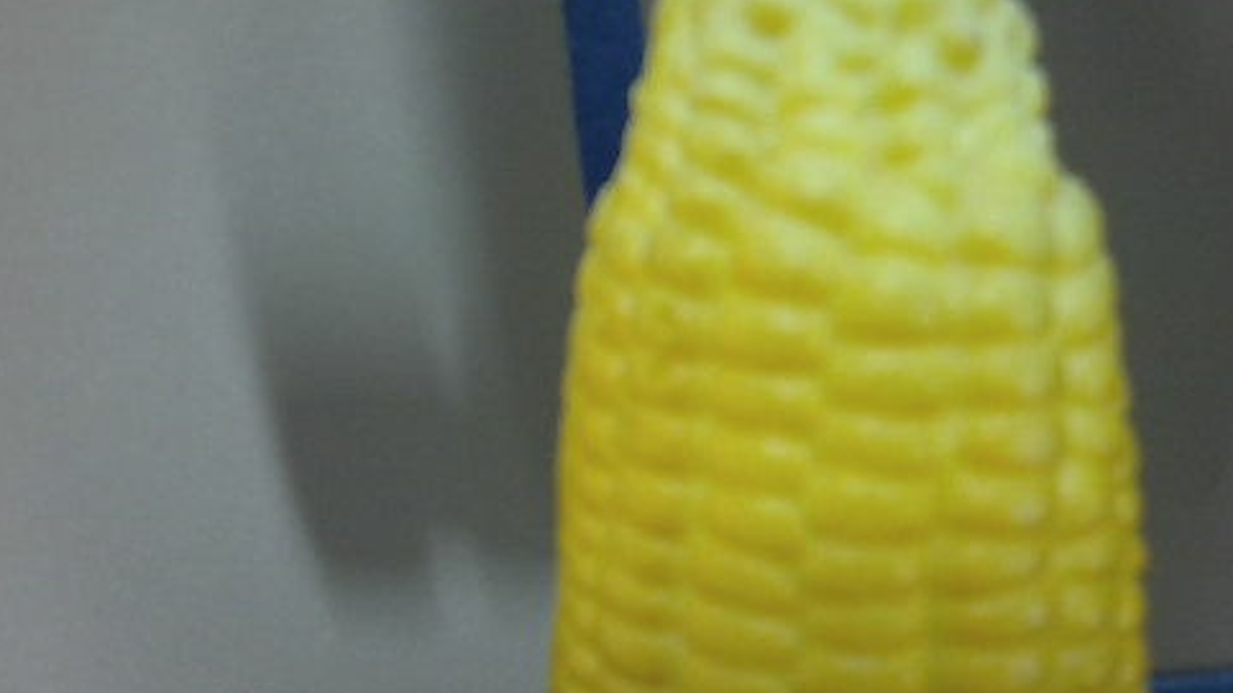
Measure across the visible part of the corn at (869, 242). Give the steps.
Real size ≈ 4.4 cm
Endpoints: (589, 242), (1101, 242)
Size in pixels = 1101 - 589 = 512 px
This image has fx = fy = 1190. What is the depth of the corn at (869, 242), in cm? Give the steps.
Distance from the camera = focal length * real size / size in pixels = 1190 * 4.4 / 512 = 10.2 cm
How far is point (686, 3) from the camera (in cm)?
10.1
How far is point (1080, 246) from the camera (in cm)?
10.0
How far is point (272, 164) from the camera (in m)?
0.153
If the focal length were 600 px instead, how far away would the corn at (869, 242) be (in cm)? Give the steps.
Distance from the camera = focal length * real size / size in pixels = 600 * 4.4 / 512 = 5.2 cm
